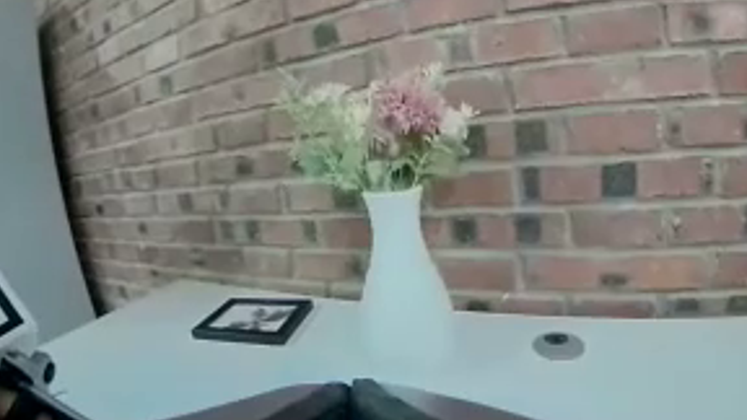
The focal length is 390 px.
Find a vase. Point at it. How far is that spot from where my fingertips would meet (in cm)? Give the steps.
Where the fingertips would meet: at (326, 372), depth ≈ 10.7 cm
Vase: at (403, 307), depth ≈ 38.2 cm
Ahead = object depth - fingertip depth = 38.2 - 10.7 = 27.5 cm
Right of the fingertips ≈ 6.0 cm
Down from the fingertips ≈ 6.7 cm
Total distance = √(ahead² + right² + down²) = √(27.5² + 6.0² + 6.7²) = 28.9 cm
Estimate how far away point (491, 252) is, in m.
0.52
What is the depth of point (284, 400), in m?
0.10
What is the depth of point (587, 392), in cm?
32.9
